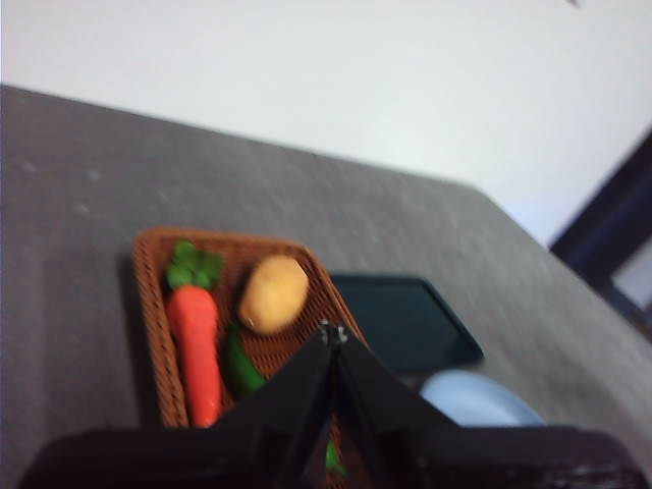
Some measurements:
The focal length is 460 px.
Which way must the brown wicker basket at x=149, y=307 move to reach the tan potato, left or right?
Right.
I'm curious, is the tan potato narrower than 10 cm?
Yes.
Going from the brown wicker basket at x=149, y=307 to the pepper at x=240, y=363, what are the camera-frame left/right, up/down and forward/back distances?
6.6 cm to the right, then 5.1 cm down, then 2.8 cm forward.
How should the pepper at x=240, y=363 be displaced, using the camera's left/right, up/down and forward/back directions, so that it sits where the carrot at x=195, y=345 is?
3.5 cm to the left, then 1.7 cm up, then 1.3 cm back.
